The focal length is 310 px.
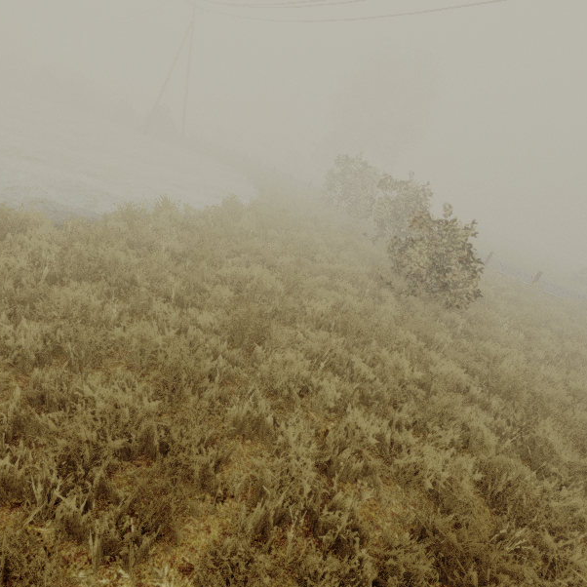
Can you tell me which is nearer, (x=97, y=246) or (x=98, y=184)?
(x=97, y=246)

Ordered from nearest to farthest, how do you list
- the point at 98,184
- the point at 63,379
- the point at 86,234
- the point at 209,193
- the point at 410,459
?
1. the point at 63,379
2. the point at 410,459
3. the point at 86,234
4. the point at 98,184
5. the point at 209,193

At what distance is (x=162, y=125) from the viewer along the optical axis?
3338cm

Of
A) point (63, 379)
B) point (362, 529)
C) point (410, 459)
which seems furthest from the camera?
point (410, 459)

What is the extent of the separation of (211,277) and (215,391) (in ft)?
9.54

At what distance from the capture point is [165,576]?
7.06 ft

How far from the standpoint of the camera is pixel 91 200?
9.10 meters

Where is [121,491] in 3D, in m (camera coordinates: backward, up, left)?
(-2.37, -1.47, 1.28)

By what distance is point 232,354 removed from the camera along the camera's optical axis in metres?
4.23

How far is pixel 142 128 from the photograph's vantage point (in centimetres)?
3319

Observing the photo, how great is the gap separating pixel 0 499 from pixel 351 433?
3035 millimetres

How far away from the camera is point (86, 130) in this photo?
908 inches

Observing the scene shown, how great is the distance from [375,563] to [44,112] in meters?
34.6

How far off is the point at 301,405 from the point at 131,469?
6.64 feet

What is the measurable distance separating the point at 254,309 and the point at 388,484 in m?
2.68

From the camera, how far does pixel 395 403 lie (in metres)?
4.70

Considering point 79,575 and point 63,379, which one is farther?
point 63,379

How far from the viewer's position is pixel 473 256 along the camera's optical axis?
7870mm

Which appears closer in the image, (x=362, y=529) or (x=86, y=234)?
(x=362, y=529)

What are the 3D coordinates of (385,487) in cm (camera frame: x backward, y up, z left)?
(-338, -208, -99)

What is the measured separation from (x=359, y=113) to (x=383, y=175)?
113 ft

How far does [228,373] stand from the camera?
4.06 meters
